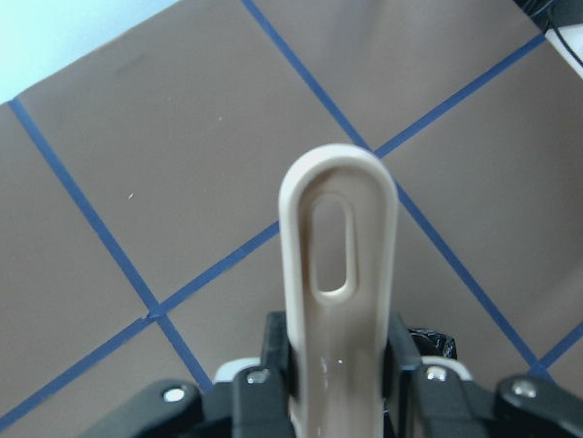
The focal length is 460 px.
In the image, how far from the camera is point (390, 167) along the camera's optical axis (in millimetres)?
433

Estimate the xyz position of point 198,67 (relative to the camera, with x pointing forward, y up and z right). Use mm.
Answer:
(445, 146, -89)

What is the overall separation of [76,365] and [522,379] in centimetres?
36.7

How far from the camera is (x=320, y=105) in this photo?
44.3 cm

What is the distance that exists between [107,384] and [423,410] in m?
0.35

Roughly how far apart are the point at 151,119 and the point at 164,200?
80 millimetres

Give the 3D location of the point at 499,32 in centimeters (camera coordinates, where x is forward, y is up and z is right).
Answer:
(47.2, 19.3, 21.5)

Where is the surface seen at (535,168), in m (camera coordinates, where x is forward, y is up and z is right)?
(0.440, 0.049, 0.236)

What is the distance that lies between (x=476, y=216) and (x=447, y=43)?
0.18m

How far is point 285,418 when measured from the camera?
8.5 centimetres

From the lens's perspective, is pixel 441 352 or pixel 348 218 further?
pixel 441 352

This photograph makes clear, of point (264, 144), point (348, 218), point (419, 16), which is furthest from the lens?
point (419, 16)

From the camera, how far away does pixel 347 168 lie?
0.400 ft

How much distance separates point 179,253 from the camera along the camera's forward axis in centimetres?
40.4

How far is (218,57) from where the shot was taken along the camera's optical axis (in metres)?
0.45

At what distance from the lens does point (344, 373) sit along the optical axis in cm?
14.7

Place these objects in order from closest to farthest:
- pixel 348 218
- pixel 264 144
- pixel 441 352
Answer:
1. pixel 348 218
2. pixel 441 352
3. pixel 264 144

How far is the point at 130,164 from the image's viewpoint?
1.378ft

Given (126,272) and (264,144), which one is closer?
(126,272)

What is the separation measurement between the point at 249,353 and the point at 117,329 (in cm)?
11.2

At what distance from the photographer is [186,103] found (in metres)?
0.44

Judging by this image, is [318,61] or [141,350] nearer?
[141,350]
